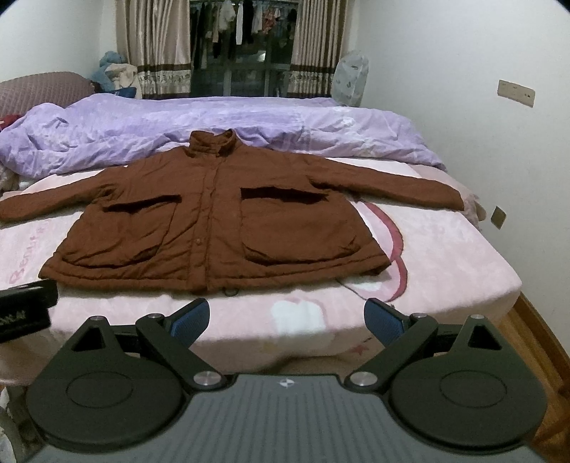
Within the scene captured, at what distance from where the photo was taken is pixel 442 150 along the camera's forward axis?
1472 mm

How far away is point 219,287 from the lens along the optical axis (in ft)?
1.120

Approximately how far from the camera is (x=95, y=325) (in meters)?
0.071

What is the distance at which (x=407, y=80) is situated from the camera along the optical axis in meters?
1.705

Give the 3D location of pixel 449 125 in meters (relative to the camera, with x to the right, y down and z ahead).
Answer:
(1.049, -0.727, 1.368)

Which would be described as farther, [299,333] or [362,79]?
[362,79]

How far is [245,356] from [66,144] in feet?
3.442

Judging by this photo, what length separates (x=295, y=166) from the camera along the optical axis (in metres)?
0.681

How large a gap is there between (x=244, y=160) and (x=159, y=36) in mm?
2378

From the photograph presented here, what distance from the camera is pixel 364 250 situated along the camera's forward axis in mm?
412

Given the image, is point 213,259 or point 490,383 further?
point 213,259

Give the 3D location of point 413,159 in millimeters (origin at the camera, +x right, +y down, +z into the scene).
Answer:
(477, -293, 885)

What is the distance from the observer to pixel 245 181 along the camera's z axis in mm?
601

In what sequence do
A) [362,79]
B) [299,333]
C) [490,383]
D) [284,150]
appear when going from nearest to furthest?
[490,383]
[299,333]
[284,150]
[362,79]

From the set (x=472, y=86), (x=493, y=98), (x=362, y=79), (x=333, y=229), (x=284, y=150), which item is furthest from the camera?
(x=362, y=79)

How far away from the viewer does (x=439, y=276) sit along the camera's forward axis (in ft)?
1.310

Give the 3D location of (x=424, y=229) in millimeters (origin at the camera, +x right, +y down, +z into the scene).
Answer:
(300, -19, 522)

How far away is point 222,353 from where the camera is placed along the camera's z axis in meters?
0.303

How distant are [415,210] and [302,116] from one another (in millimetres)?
616

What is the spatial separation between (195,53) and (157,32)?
1.071 meters

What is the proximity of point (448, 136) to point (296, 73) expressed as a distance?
5.737 feet

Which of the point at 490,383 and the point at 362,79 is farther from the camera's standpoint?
the point at 362,79

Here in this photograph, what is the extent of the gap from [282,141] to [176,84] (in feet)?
6.937
